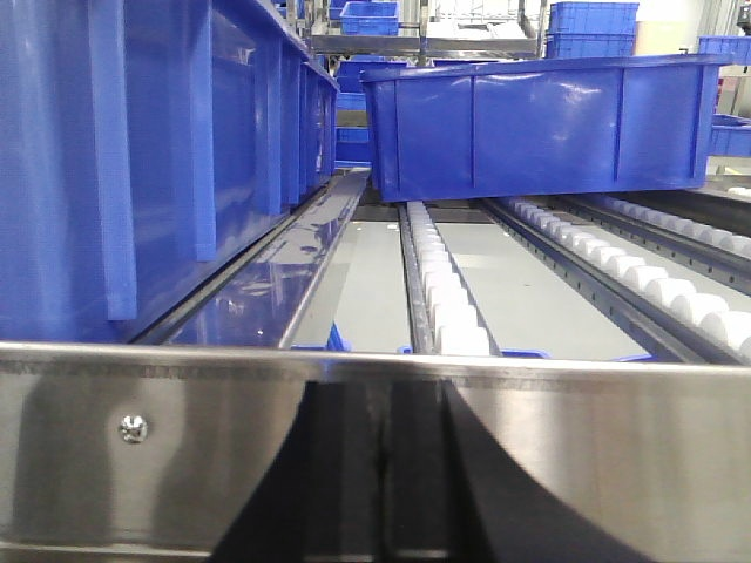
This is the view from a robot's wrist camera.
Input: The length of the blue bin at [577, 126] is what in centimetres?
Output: 43
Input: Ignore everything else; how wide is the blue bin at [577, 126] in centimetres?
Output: 16
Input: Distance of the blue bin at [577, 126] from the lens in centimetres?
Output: 74
